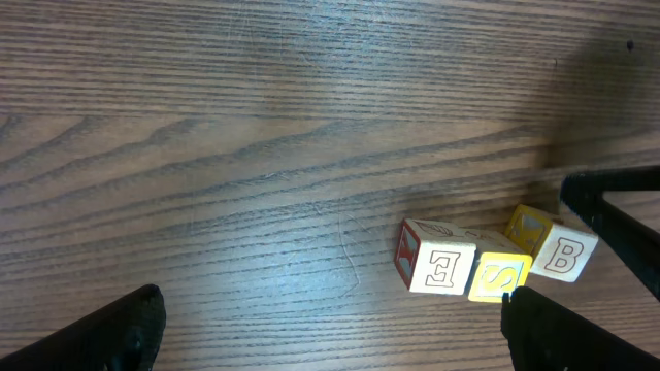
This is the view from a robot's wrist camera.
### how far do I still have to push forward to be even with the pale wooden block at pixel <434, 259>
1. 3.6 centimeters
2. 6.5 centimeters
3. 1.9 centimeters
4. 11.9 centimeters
2

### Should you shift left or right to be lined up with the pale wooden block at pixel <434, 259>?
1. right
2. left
1

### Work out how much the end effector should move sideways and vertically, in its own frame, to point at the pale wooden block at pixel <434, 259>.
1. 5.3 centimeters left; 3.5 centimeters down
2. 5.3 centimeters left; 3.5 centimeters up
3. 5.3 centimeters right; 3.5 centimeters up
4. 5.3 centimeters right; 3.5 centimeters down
4

